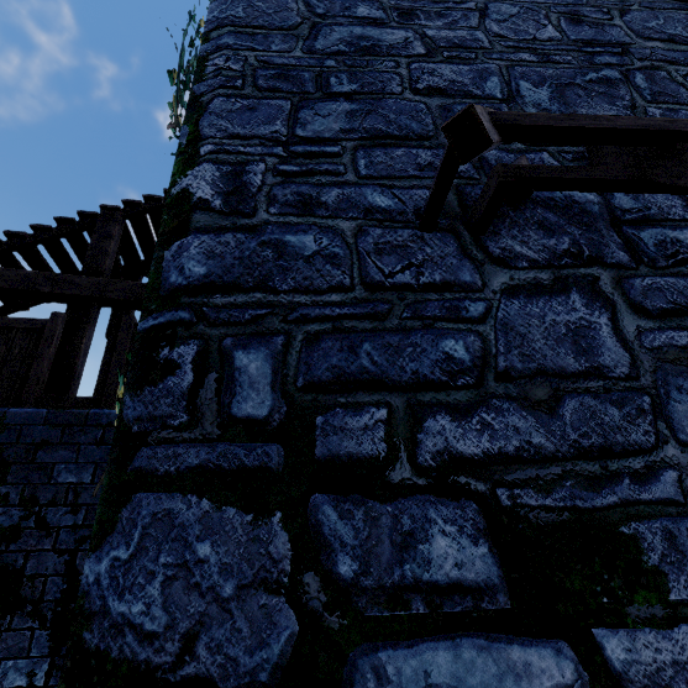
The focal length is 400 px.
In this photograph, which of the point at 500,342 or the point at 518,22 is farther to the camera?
the point at 518,22

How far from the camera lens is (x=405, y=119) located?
3298mm

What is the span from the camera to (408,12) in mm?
4196

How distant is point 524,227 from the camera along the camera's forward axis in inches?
110

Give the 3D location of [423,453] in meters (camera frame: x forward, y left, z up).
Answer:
(1.96, -0.39, -0.55)

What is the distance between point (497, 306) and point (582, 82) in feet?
9.38

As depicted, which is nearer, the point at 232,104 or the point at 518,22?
the point at 232,104

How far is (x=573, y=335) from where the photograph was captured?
2.40 metres

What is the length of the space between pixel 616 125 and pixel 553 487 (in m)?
1.88

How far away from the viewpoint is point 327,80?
3.48 metres

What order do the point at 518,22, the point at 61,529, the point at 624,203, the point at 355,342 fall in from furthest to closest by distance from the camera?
1. the point at 518,22
2. the point at 61,529
3. the point at 624,203
4. the point at 355,342

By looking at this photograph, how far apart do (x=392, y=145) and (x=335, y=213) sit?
88cm

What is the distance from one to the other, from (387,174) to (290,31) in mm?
2137

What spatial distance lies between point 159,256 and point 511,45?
4002mm

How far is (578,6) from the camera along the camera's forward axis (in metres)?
4.57

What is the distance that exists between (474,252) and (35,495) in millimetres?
4254

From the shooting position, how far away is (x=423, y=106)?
134 inches

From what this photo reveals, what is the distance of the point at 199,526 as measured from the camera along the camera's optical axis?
1.70 metres

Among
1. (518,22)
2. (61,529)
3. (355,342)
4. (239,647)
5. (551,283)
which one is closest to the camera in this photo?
(239,647)

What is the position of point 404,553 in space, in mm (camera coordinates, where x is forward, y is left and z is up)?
(1739, -262, -927)

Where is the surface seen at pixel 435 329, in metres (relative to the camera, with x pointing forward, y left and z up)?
(2.33, -0.52, 0.08)

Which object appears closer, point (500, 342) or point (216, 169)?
point (500, 342)

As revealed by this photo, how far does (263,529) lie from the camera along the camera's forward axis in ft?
5.67
